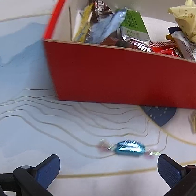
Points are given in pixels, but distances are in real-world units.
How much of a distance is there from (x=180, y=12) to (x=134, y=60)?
0.433ft

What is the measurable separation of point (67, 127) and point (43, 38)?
0.385ft

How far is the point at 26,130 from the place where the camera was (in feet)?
0.683

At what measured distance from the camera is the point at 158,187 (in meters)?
0.185

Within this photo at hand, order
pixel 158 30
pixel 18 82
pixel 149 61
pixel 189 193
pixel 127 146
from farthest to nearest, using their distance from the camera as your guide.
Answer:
pixel 158 30 > pixel 18 82 > pixel 127 146 > pixel 149 61 > pixel 189 193

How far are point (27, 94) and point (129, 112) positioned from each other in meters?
0.142

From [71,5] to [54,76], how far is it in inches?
4.60

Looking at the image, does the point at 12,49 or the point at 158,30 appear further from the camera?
the point at 158,30

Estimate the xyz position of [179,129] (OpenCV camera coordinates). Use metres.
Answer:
(0.113, 0.042, 0.222)

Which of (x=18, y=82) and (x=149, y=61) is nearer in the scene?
(x=149, y=61)

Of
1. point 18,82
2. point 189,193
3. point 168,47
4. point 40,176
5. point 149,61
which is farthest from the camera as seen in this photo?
point 168,47

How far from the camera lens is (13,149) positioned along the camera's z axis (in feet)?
0.640

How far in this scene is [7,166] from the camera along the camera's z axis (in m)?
0.184

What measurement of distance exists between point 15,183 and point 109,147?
0.137 metres

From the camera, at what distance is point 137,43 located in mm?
244

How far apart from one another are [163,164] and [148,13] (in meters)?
0.305

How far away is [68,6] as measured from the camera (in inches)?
8.00

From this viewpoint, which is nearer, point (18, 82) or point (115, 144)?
point (115, 144)

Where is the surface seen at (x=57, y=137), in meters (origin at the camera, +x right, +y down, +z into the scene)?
(-0.050, 0.047, 0.207)

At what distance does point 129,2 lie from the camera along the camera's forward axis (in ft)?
0.991

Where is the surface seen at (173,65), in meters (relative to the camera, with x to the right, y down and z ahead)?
(0.066, -0.030, 0.143)

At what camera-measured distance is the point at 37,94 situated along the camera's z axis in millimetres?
232

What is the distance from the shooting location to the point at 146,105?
23.5 centimetres
